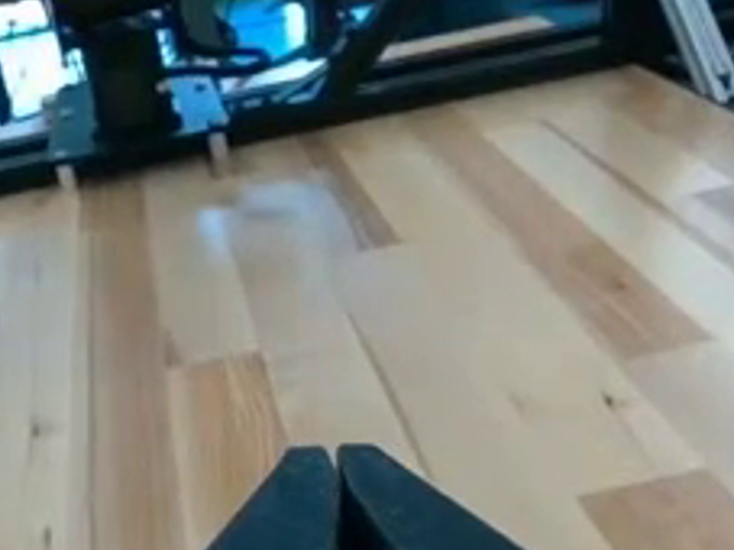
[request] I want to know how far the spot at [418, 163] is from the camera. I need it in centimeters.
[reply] ~68.8 cm
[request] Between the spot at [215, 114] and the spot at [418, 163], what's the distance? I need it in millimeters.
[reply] ~156 mm
